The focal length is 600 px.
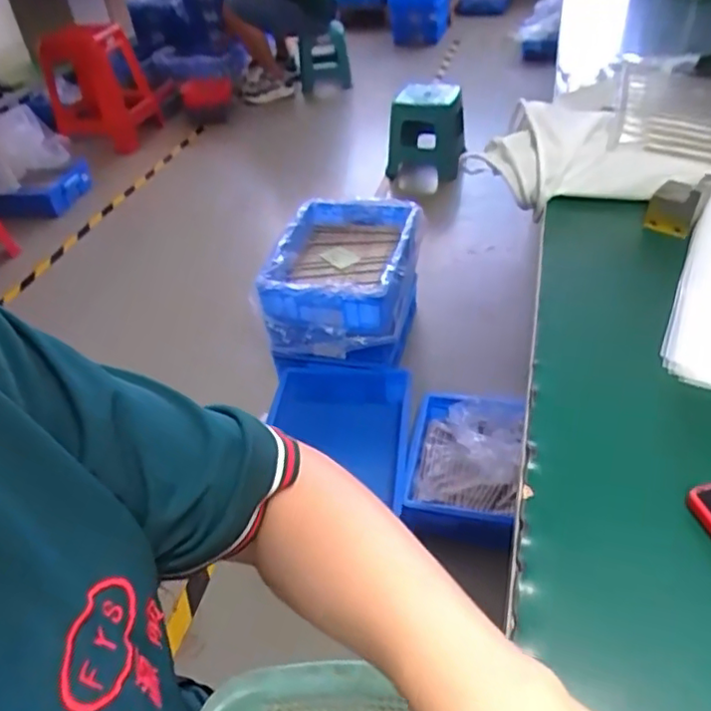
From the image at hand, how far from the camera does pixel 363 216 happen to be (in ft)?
4.664

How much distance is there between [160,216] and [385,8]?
43.97 inches

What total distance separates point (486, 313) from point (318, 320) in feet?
2.043

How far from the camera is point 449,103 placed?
5.741 ft

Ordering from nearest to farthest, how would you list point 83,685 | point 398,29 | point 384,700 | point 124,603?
point 83,685
point 124,603
point 384,700
point 398,29

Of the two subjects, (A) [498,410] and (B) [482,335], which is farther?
(B) [482,335]

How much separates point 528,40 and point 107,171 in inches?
59.31

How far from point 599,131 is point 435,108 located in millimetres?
1257

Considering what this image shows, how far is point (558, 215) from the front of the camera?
642 mm

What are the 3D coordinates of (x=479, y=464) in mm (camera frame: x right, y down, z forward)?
(232, 204, 1132)

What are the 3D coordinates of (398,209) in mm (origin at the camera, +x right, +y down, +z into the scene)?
(99, -334, 1387)

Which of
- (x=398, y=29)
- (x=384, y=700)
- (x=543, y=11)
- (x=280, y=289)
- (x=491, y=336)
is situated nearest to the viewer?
(x=384, y=700)

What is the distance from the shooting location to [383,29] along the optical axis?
226.2 centimetres

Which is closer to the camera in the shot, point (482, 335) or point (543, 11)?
point (482, 335)

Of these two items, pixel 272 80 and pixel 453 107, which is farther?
pixel 272 80

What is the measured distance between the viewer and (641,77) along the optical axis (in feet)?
2.307

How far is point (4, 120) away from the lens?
71.08 inches

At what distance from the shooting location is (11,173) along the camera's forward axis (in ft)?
5.812

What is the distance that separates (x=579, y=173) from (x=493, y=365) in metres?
1.100

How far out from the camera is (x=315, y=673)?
0.387m

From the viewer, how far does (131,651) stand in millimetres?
235

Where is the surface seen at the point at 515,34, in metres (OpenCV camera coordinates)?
(0.565, -1.135, 2.138)

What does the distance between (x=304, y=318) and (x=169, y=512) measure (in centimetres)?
101.1
